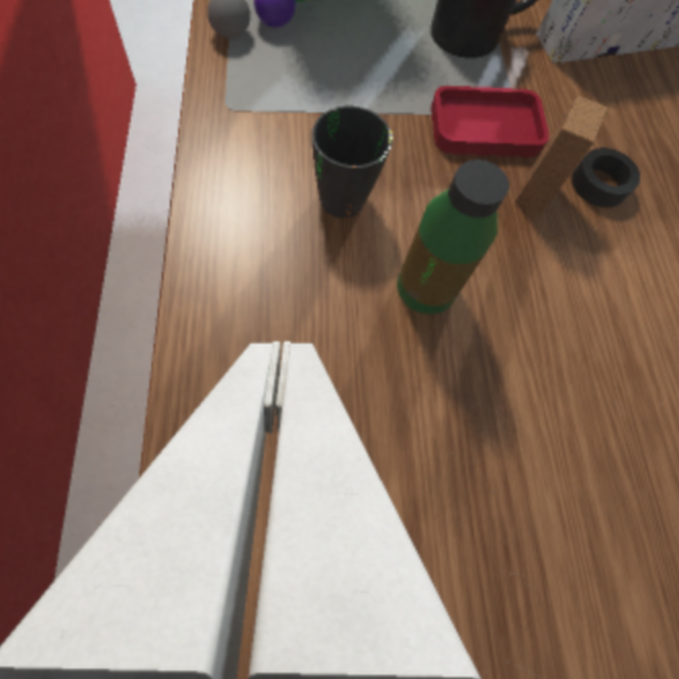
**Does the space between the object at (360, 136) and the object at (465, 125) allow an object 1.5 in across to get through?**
yes

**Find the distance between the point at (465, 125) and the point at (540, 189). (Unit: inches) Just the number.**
3.8

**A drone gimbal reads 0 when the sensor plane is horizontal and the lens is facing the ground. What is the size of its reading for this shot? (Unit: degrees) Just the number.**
22

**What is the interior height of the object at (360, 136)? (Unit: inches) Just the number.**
2.6

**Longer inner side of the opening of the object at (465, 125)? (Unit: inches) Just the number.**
3.4

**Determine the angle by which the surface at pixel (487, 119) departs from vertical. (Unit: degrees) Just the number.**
90

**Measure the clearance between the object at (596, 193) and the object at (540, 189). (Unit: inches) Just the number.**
0.6

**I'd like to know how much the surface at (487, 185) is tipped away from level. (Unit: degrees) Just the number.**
0

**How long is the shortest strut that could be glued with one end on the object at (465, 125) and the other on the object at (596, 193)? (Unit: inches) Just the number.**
1.3

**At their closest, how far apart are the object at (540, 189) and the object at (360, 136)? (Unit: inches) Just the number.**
4.6

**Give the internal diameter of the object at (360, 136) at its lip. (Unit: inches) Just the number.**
2.1

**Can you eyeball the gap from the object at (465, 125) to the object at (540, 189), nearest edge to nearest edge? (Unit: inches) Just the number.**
0.6

